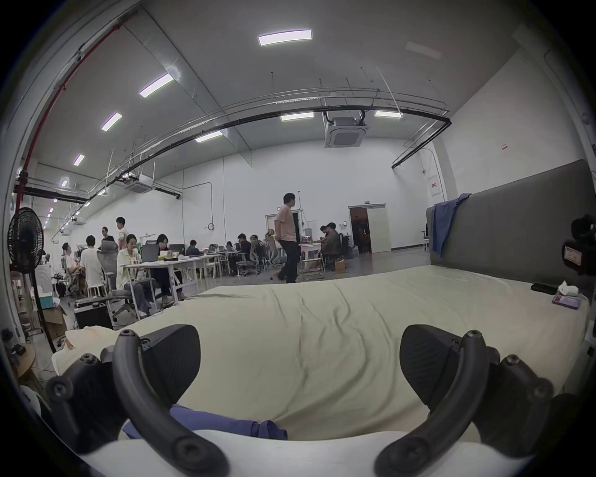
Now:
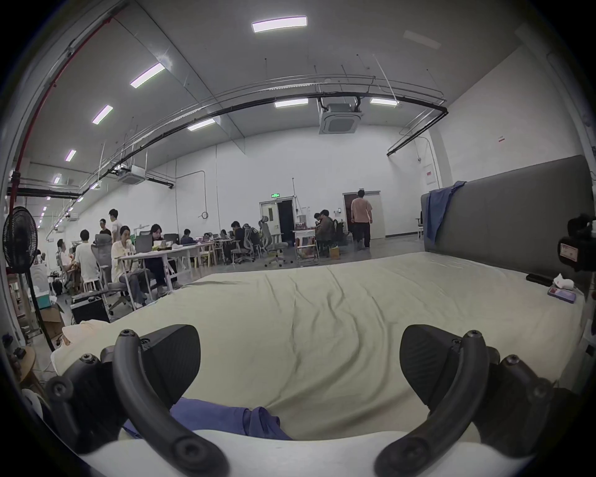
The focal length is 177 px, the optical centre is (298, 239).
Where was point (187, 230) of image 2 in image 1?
[193, 241]
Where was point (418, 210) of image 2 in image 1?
[424, 222]
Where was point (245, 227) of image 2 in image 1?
[252, 239]
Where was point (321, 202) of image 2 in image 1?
[327, 215]
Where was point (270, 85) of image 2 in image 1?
[276, 99]
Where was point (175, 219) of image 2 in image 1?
[181, 230]
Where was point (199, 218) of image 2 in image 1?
[205, 229]
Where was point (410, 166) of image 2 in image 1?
[415, 179]
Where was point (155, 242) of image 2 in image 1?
[162, 252]
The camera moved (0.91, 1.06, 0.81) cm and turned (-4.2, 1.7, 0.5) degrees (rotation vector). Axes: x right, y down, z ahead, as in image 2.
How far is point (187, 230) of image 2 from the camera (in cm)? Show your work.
Match in image 1: (193, 241)
Lens distortion: too large to triangulate
Depth by eye ≈ 482.7 cm
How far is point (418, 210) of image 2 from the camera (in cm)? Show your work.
Match in image 1: (424, 222)
Lens distortion: too large to triangulate
Depth by eye ≈ 686.0 cm
